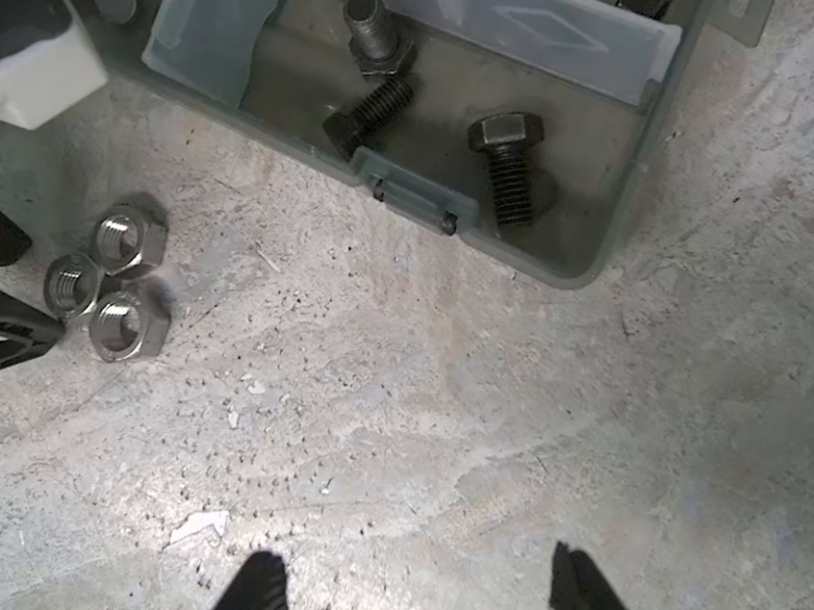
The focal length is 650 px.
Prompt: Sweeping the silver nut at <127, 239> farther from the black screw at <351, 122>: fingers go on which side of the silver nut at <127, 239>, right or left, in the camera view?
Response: Right

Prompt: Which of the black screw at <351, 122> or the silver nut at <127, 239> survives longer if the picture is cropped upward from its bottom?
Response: The black screw

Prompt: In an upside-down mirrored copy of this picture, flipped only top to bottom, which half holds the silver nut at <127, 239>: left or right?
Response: Left

